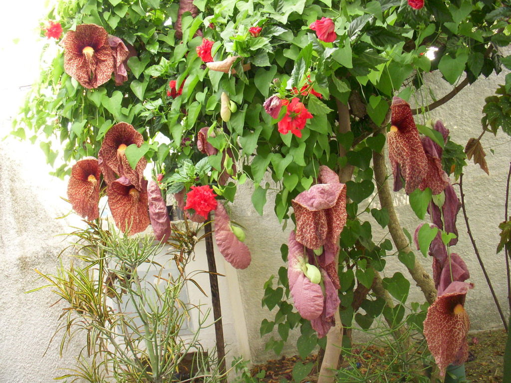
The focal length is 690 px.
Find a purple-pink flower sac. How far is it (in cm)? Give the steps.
Position in the image: (157, 212)
Edge pixels: (151, 180), (164, 241)
Span in pixels = √((164 - 151)² + (241 - 180)²) = 62 px
Actual span ≈ 17.1 cm
Distance from the camera = focal length · actual span / span in pixels = 690 · 17.1 / 62 = 190.3 cm
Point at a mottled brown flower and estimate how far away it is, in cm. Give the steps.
Position in the image: (119, 153)
Edge pixels: (114, 125), (138, 189)
Span in pixels = √((138 - 114)² + (189 - 125)²) = 68 px
Actual span ≈ 19.3 cm
Distance from the camera = focal length · actual span / span in pixels = 690 · 19.3 / 68 = 195.8 cm
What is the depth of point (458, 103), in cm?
254.6
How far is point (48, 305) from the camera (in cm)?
225.6
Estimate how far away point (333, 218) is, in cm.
167.6
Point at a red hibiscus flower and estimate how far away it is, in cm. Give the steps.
Position in the image: (294, 117)
Edge pixels: (290, 131), (299, 99)
Span in pixels = √((299 - 290)² + (131 - 99)²) = 33 px
Actual span ≈ 7.5 cm
Distance from the camera = focal length · actual span / span in pixels = 690 · 7.5 / 33 = 156.8 cm
